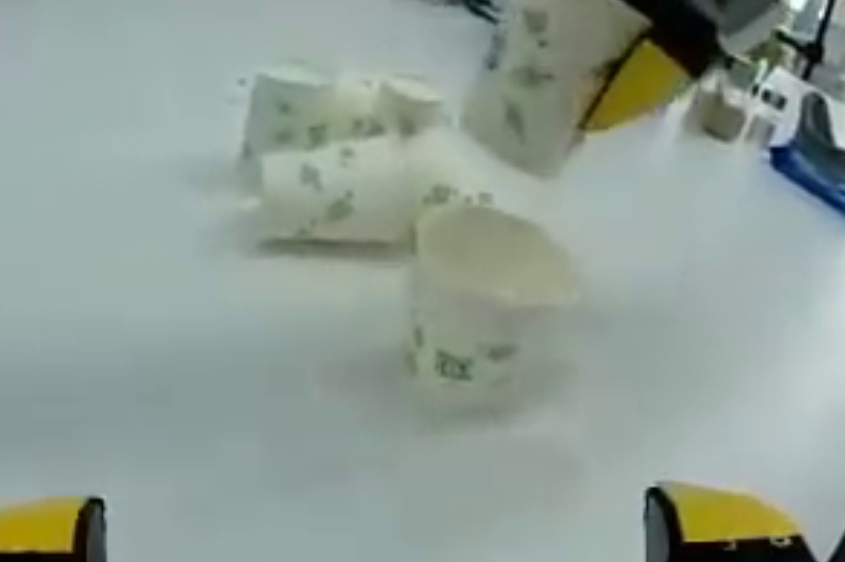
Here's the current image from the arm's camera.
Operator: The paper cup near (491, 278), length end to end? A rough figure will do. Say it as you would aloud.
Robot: nine centimetres
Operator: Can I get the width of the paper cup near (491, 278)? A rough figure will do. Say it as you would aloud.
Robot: six centimetres
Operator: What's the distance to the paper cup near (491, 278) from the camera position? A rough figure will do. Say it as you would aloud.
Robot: twenty-six centimetres
